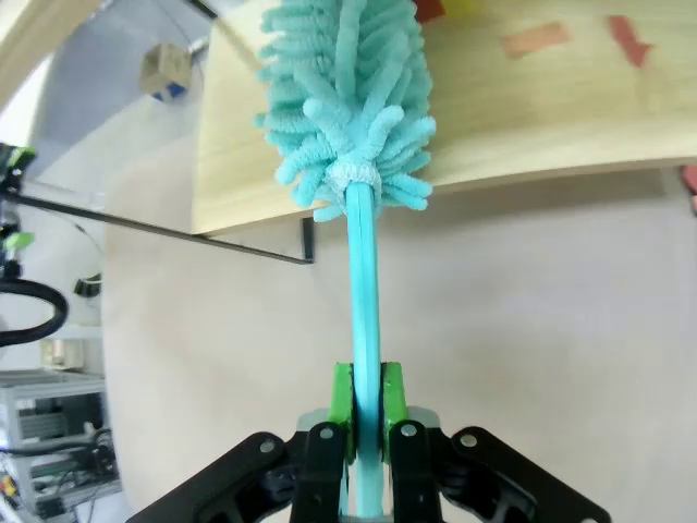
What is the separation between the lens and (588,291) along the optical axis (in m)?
0.30

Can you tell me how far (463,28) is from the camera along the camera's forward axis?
0.20 meters

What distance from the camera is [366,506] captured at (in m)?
0.12

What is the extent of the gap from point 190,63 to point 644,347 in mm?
2234

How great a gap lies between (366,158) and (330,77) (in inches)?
1.42

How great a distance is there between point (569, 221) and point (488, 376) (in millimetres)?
156

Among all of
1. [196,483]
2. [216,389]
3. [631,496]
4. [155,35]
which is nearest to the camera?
[196,483]

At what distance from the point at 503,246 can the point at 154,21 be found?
8.550ft

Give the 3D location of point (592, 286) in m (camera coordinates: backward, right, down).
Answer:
(-0.295, 0.215, 0.014)

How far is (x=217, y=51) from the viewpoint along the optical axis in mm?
279

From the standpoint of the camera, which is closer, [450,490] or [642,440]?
[450,490]

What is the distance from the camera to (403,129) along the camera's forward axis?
0.461 ft

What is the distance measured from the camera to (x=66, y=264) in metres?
2.17

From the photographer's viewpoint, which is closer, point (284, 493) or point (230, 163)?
point (284, 493)

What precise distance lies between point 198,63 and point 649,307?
85.77 inches

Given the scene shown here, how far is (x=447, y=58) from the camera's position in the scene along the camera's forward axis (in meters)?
0.20

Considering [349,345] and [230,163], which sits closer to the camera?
[230,163]

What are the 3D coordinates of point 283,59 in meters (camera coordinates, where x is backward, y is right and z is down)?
(-0.139, -0.025, -0.084)

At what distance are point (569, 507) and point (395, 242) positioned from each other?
31.5 cm

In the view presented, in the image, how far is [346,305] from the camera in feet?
1.27

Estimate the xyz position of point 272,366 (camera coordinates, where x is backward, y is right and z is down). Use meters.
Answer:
(-0.418, -0.081, 0.106)

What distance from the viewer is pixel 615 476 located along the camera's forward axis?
0.871ft

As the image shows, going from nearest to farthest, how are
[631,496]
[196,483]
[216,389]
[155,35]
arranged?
[196,483], [631,496], [216,389], [155,35]
